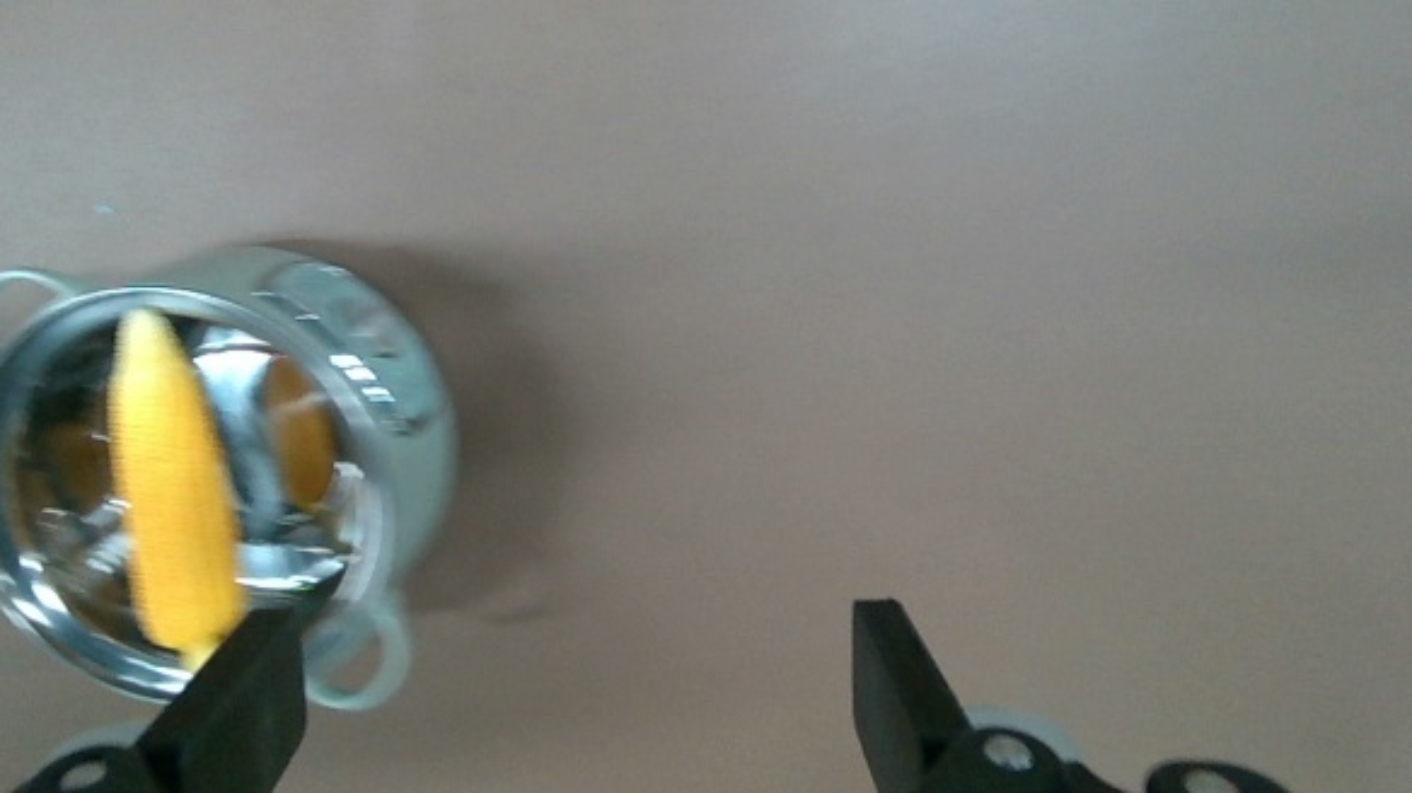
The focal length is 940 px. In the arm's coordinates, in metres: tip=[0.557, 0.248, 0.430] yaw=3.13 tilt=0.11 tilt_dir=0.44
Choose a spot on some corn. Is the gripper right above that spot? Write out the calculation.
Corn: at (175, 477)
Going straight down, the gripper lands at: (691, 257)
Gap right in the picture ≈ -0.256 m
Gap up in the picture ≈ -0.093 m
Picture right, in the arm's axes = (cos(yaw), sin(yaw)) = (cos(3.13), sin(3.13)) = (-1.000, 0.012)
Picture up, in the arm's axes = (-sin(yaw), cos(yaw)) = (-0.012, -1.000)
Move = gap right × picture right + gap up × picture up = -0.256 × (-1.000, 0.012) + (-0.093) × (-0.012, -1.000) = (0.257, 0.090) m
New position = tip + move = (0.557, 0.248) + (0.257, 0.090) = (0.814, 0.338) m
Length of the move = √(0.257² + 0.090²) = 0.272 m
Lined up (within 0.02 m)? 0.272 ≥ 0.02, so no
